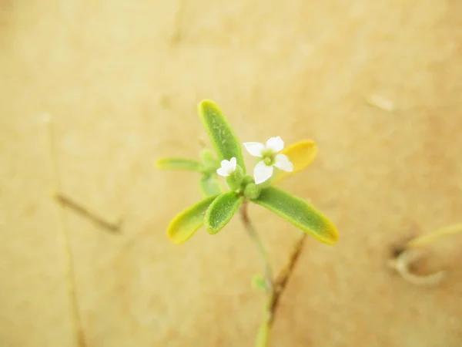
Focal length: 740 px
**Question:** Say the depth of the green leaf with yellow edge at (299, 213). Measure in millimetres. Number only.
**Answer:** 81

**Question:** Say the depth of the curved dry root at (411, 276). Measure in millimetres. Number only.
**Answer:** 102

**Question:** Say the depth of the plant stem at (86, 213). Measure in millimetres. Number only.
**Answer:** 109

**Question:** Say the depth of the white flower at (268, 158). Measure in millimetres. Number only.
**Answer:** 80

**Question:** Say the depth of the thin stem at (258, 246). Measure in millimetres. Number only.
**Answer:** 90

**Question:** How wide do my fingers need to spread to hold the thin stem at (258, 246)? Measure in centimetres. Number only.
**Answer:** 0.1

